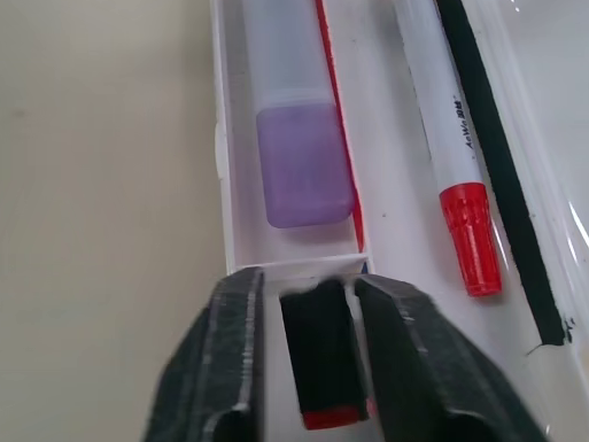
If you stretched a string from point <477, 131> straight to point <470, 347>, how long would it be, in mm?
97mm

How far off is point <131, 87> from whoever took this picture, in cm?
15.8cm

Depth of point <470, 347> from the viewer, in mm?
69mm

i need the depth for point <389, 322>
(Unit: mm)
81mm

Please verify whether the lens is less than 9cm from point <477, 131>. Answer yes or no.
no

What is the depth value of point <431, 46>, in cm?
15.3cm

